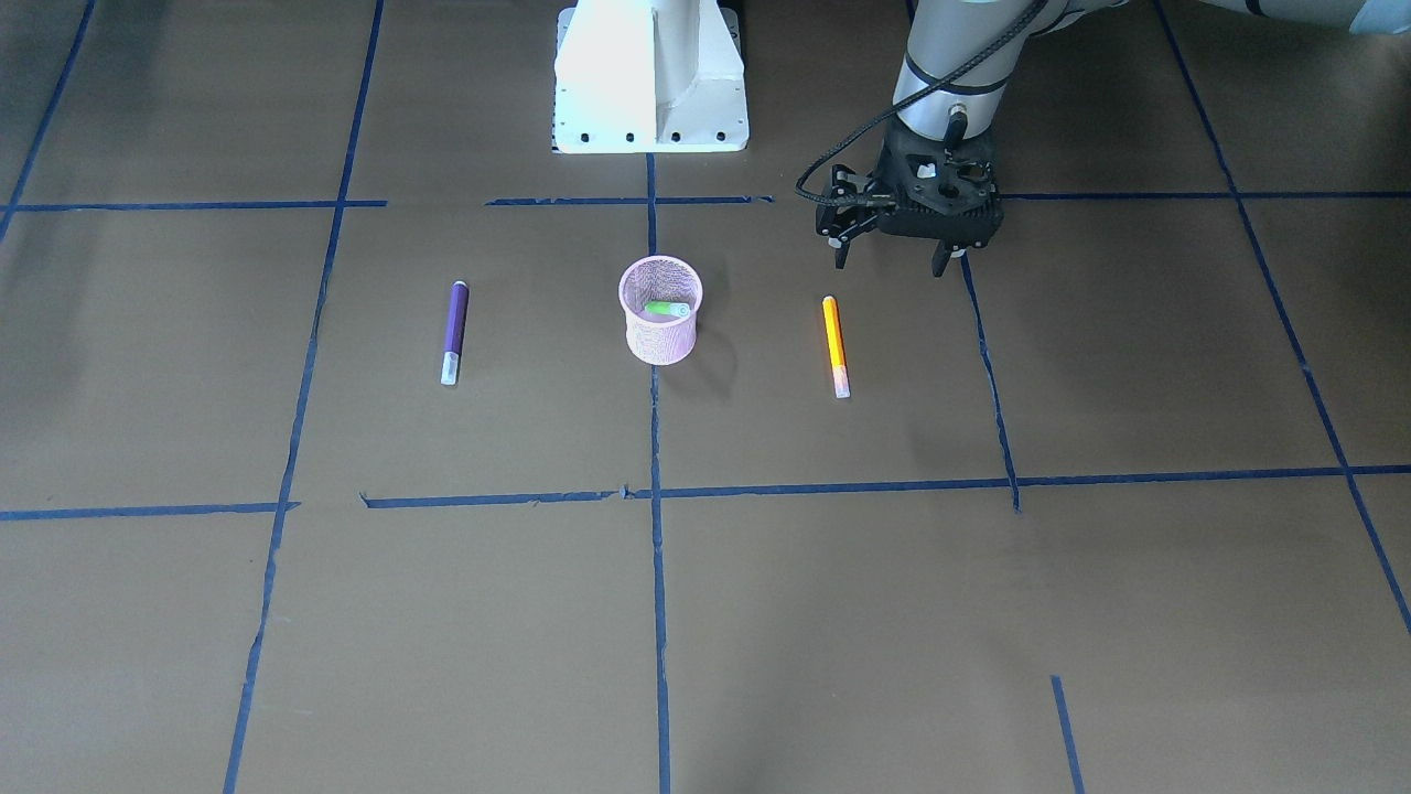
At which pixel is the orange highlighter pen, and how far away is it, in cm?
(836, 340), 91.6 cm
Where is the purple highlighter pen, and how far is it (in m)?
(459, 297), 0.918 m
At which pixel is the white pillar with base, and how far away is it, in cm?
(632, 76), 100.9 cm
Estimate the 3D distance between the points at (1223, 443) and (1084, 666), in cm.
32.8
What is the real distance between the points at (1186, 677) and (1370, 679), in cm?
19.6
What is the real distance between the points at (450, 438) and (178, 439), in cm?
29.5
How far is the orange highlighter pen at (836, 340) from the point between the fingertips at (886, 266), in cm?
20.2
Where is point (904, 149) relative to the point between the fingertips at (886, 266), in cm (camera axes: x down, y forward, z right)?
-5.6, -16.4, -2.5
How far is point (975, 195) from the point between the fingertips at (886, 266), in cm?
18.8
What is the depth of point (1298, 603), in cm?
81.5
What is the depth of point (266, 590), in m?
0.778
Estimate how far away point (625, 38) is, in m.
0.954
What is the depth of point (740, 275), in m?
0.959
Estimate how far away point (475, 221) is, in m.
0.970
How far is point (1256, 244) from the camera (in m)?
1.013
